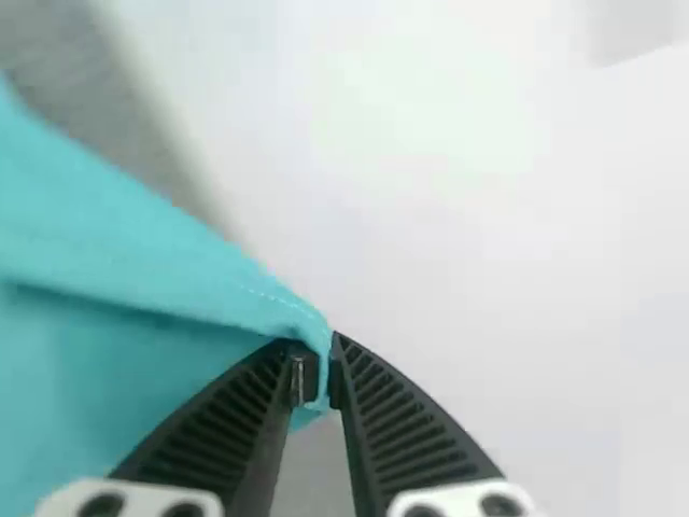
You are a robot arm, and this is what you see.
The spot at pixel 487,495 appears at a camera distance of 0.075 metres.
The spot at pixel 412,434 appears at a camera distance of 0.092 metres.
The spot at pixel 451,452 appears at a camera distance of 0.088 metres.
The spot at pixel 402,411 appears at a camera distance of 0.098 metres.
The spot at pixel 201,474 appears at a camera distance of 0.081 metres.
The spot at pixel 186,497 appears at a camera distance of 0.073 metres.
From the viewpoint of this photo, the spot at pixel 452,453 is 0.087 metres away.
